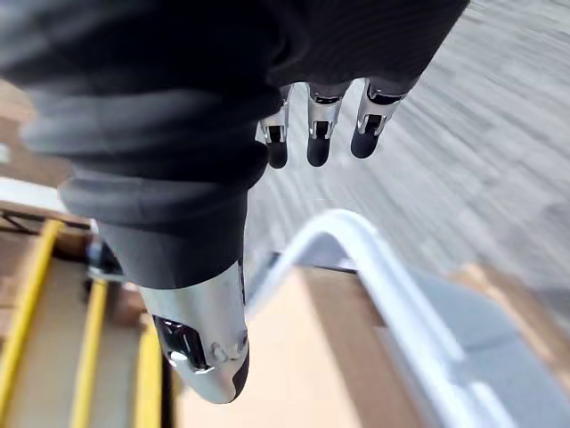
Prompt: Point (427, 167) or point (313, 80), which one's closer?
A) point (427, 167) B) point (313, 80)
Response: B

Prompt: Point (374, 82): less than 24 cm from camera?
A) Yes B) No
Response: A

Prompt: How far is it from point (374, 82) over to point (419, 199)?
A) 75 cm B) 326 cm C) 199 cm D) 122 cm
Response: A

